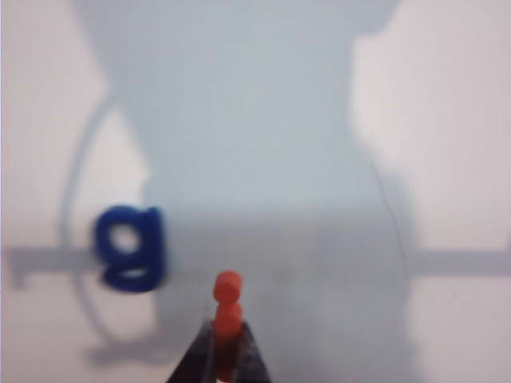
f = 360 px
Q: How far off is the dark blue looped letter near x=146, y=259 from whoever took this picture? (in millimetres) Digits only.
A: 127
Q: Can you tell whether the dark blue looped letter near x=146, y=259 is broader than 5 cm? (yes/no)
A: no
